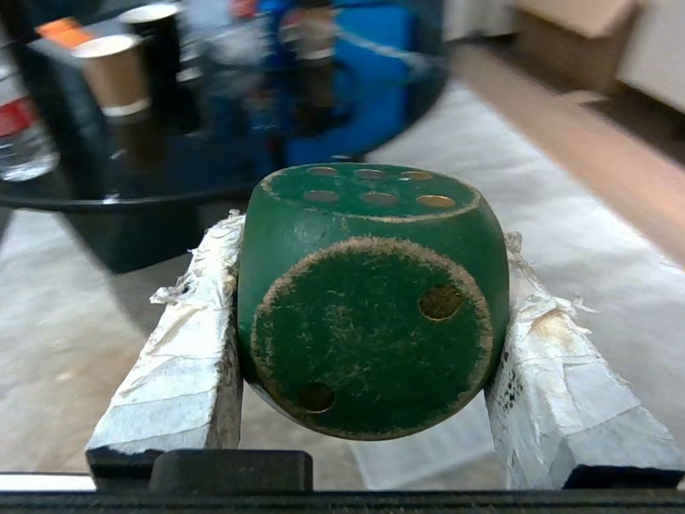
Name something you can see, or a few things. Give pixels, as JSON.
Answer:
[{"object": "dark green die", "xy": [370, 314]}]

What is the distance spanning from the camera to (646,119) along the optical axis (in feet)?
5.016

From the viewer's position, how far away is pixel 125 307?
97.3cm

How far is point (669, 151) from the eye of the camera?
1.392m

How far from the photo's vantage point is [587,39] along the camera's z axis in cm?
165.3

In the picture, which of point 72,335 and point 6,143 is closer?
point 6,143

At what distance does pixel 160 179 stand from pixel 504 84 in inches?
61.23

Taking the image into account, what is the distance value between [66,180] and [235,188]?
0.718 ft

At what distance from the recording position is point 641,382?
834 mm

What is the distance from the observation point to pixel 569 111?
5.215ft

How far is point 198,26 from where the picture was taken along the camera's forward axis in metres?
0.994

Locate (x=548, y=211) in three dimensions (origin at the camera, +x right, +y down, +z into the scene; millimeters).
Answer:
(519, -115, 1193)

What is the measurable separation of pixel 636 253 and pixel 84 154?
3.709ft

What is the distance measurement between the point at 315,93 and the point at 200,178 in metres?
0.272

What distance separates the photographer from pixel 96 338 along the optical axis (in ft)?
2.993

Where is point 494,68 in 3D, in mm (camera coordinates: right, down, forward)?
(600, -749, 1854)

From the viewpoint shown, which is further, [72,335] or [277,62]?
[72,335]

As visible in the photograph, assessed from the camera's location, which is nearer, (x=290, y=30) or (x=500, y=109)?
(x=290, y=30)
